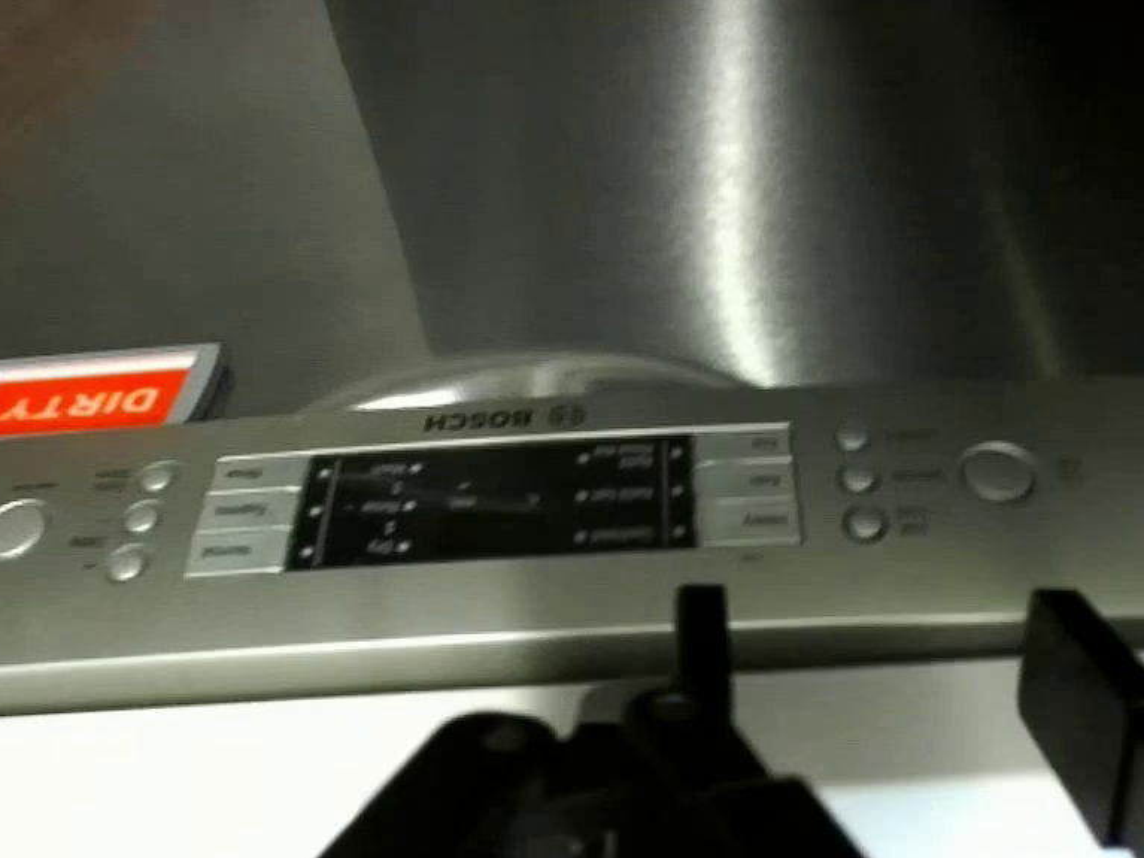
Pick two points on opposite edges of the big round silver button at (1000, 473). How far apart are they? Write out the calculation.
Actual size ≈ 2.2 cm
Edge pixels: (959, 473), (1035, 473)
Size in the image = 1035 - 959 = 76 px
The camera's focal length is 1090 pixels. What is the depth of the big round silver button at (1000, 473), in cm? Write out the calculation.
Depth = focal length × actual size / size in the image = 1090 × 2.2 / 76 = 31.6 cm
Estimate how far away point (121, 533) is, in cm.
33.1
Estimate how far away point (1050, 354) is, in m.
0.383
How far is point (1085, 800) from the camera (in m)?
0.145
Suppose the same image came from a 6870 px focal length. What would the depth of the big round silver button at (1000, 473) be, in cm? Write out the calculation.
Depth = focal length × actual size / size in the image = 6870 × 2.2 / 76 = 198.9 cm
